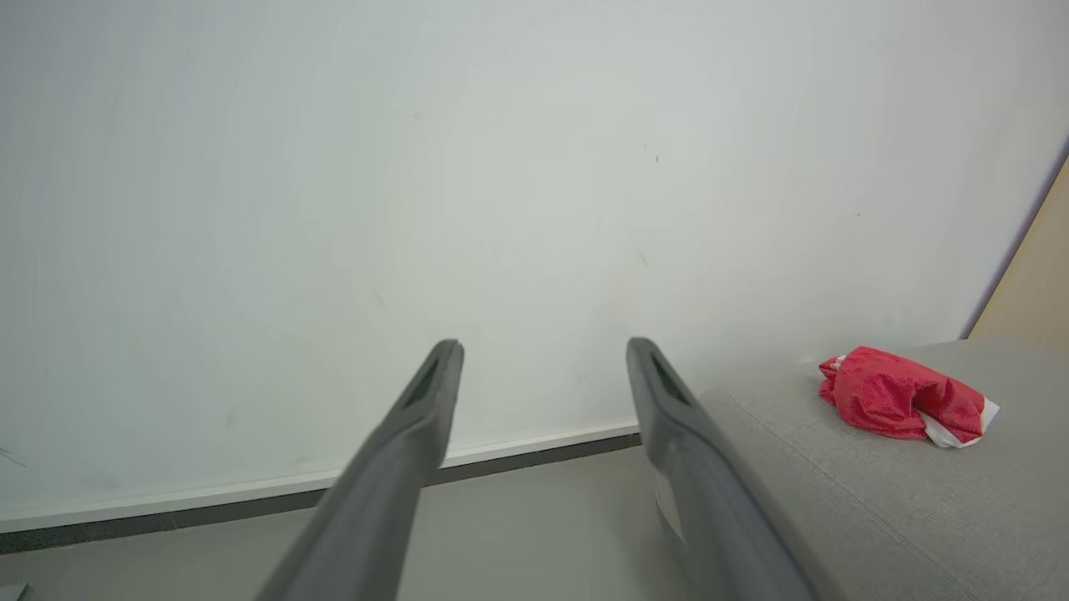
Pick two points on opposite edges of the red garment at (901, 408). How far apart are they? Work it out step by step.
Actual size ≈ 8.8 cm
Edges: (892, 437), (916, 363)
Apparent size = √((916 − 892)² + (437 − 363)²) = 78 px
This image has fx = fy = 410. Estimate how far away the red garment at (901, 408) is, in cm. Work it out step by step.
Depth = focal length × actual size / apparent size = 410 × 8.8 / 78 = 46.3 cm
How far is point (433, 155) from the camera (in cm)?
52.0
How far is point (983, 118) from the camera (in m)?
0.868
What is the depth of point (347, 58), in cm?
44.7
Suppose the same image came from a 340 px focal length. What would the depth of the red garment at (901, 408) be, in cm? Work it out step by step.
Depth = focal length × actual size / apparent size = 340 × 8.8 / 78 = 38.4 cm
